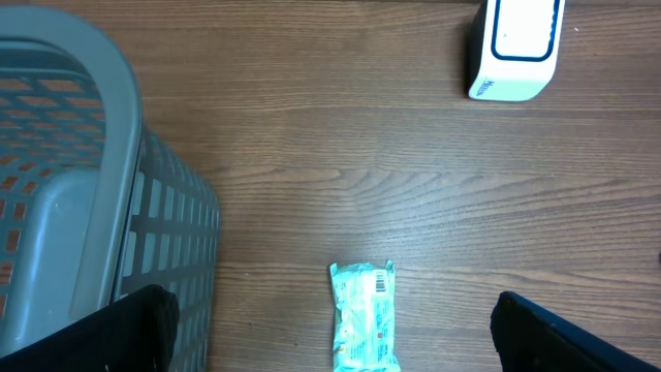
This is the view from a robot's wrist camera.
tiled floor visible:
Nope.
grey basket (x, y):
(62,155)
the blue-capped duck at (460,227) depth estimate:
No blue-capped duck visible.
